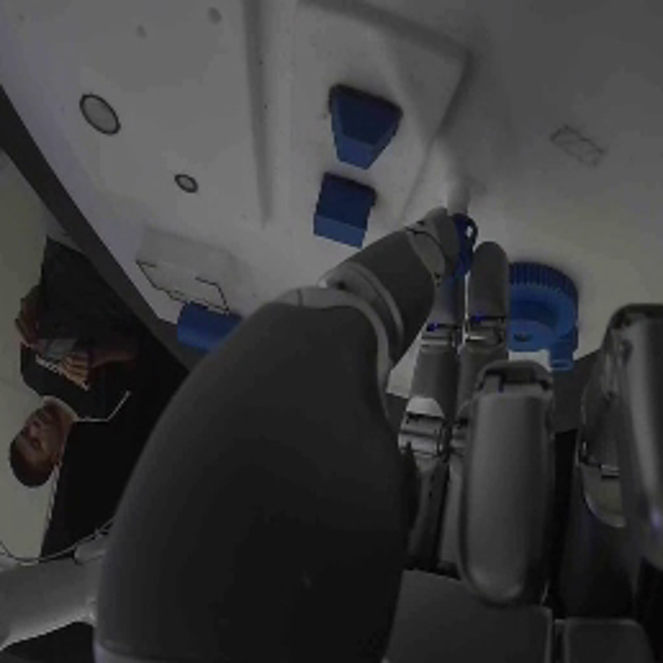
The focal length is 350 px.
1. Say the depth of pixel x=145, y=237. Measure in metres. Answer in JSON.
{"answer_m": 0.229}
2. What depth does the camera see pixel x=309, y=240 at (metres)? Answer in JSON.
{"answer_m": 0.182}
3. Need to know the nearer one: pixel x=278, y=240 or pixel x=438, y=109. Answer in JSON.
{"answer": "pixel x=438, y=109"}
4. In this picture, how far from the camera is pixel x=278, y=19 (metres)? Answer in JSON.
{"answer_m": 0.097}
5. Depth order question: does pixel x=168, y=199 come after pixel x=114, y=353 going away from the camera? Answer in JSON.
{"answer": false}
